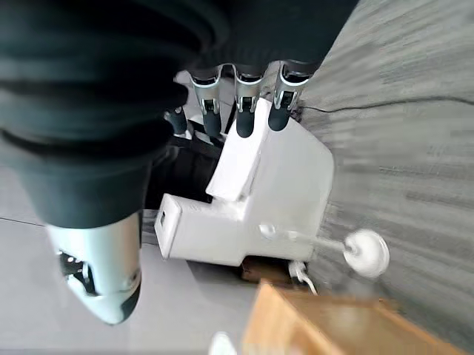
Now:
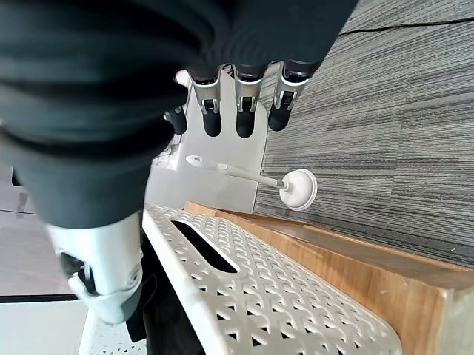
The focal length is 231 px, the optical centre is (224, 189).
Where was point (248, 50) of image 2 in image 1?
on the gripper
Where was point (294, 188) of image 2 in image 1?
[362, 252]
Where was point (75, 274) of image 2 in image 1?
on the gripper
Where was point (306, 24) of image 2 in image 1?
on the gripper
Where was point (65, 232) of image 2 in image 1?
on the gripper
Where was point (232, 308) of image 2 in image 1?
out of view
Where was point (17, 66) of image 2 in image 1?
on the gripper
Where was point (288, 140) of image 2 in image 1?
[359, 198]
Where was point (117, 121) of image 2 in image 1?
on the gripper
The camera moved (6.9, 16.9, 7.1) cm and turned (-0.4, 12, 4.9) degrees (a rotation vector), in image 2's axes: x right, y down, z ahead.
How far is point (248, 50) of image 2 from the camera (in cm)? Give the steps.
Same point in image 1: it moves with the camera, so can't triangulate
Depth by eye ~ 8.0 cm
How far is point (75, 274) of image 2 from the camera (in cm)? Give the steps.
Same point in image 1: it moves with the camera, so can't triangulate
Depth by eye ~ 8.5 cm
